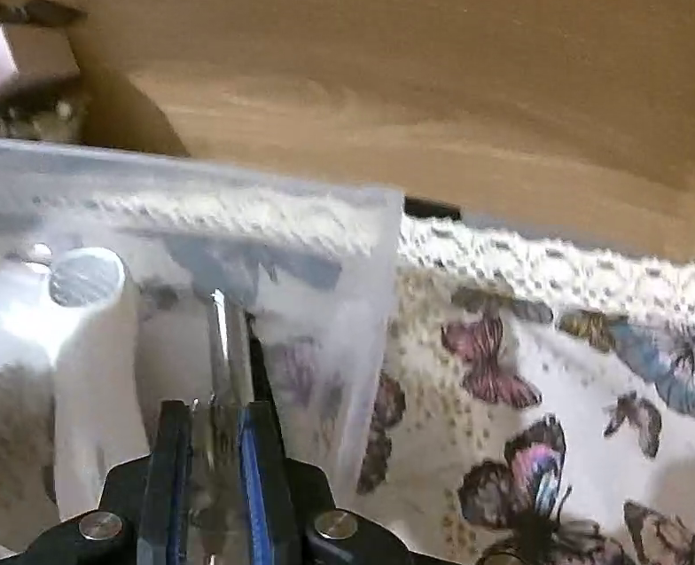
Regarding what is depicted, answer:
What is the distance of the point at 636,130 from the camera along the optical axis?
0.305 meters

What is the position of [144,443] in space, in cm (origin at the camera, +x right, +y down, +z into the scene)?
(-6.5, 5.4, 16.6)

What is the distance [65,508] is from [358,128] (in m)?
0.269

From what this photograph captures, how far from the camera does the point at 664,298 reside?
0.889 feet

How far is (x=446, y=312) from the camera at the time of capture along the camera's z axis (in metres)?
0.258

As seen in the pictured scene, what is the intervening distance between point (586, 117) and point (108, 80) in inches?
12.17

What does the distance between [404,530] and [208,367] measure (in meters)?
0.102

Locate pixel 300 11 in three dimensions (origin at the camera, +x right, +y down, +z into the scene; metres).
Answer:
(-0.020, -0.156, 0.288)

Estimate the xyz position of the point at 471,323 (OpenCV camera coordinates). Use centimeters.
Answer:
(5.9, 1.9, 25.5)

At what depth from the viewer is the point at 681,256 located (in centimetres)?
35.2

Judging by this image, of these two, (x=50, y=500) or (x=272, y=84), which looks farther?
(x=272, y=84)

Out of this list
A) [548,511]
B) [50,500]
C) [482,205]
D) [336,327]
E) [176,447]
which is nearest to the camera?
[176,447]

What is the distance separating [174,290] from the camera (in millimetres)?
249

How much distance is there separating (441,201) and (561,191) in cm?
8.8

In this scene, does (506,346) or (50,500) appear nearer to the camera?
(50,500)

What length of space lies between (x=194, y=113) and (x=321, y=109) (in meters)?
0.084

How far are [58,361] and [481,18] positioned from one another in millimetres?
275

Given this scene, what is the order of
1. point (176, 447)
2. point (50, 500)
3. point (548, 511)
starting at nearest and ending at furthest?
point (176, 447), point (50, 500), point (548, 511)

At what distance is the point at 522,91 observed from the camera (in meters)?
0.304

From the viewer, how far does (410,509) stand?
0.181m

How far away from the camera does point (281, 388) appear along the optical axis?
216 millimetres

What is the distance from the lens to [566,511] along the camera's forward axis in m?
0.187
